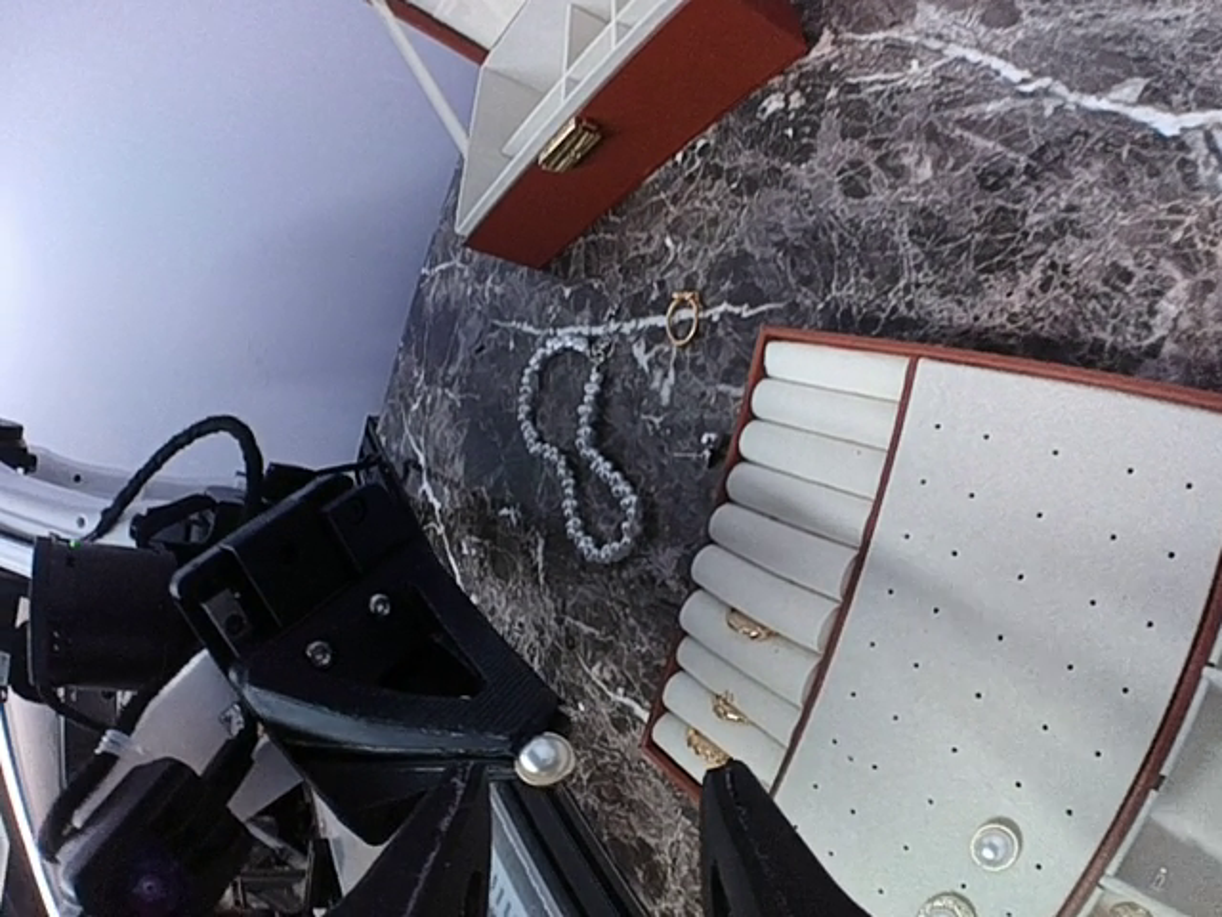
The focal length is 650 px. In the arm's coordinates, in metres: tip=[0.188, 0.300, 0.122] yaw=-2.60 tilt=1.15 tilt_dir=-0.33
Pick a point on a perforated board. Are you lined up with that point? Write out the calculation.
Perforated board: at (1007, 660)
Where the gripper would land, going straight down: (893, 732)
Error right in the image ≈ 0.033 m
Error up in the image ≈ 0.015 m
Image right, in the arm's axes = (cos(yaw), sin(yaw)) = (cos(-2.60), sin(-2.60)) = (-0.857, -0.516)
Image up, in the arm's axes = (-sin(yaw), cos(yaw)) = (0.516, -0.857)
Move = error right * image right + error up * image up = 0.033 * (-0.857, -0.516) + 0.015 * (0.516, -0.857) = (-0.021, -0.030) m
New position = tip + move = (0.188, 0.300) + (-0.021, -0.030) = (0.167, 0.270) m
Length of the move = sqrt((-0.021)^2 + (-0.030)^2) = 0.037 m
Lined up (within 0.02 m)? 0.037 >= 0.02, so no
